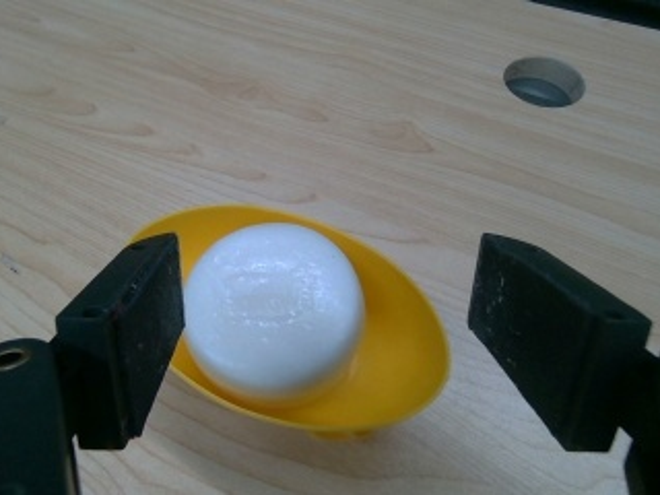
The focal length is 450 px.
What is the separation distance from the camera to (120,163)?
266mm

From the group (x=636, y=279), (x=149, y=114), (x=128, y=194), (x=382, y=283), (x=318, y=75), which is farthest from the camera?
(x=318, y=75)

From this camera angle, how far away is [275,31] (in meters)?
0.334

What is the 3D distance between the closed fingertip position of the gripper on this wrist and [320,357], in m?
0.044

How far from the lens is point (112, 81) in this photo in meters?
0.305

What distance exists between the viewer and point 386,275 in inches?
6.73

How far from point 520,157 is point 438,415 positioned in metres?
0.161

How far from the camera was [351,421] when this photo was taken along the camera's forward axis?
15.0 centimetres

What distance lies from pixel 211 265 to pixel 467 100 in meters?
0.217

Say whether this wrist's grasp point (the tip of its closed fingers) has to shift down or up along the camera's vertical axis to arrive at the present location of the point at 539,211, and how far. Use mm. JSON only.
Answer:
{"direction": "up", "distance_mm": 26}

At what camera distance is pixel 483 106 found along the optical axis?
0.296 meters

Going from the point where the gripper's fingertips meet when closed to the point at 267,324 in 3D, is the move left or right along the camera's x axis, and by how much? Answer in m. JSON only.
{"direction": "left", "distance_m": 0.020}

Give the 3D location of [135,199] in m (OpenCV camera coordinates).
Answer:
(-0.114, -0.028, 0.252)

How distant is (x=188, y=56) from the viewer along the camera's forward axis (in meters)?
0.319

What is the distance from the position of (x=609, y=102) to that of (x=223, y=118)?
0.807 ft

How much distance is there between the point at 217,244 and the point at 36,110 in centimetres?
22.3

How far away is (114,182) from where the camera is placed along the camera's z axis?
258 mm

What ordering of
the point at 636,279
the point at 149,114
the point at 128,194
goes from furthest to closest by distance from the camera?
the point at 149,114 → the point at 128,194 → the point at 636,279

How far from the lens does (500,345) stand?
0.093 metres

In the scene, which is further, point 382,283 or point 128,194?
point 128,194

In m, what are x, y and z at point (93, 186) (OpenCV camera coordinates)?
(-0.141, -0.036, 0.256)

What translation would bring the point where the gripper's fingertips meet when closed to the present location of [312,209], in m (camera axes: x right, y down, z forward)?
(-0.009, -0.028, 0.138)

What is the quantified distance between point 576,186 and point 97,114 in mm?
299

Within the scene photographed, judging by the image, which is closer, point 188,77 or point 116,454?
point 116,454

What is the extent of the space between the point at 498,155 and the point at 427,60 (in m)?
0.093

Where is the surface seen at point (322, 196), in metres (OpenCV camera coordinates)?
(-0.005, -0.029, 0.255)

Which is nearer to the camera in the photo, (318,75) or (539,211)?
(539,211)
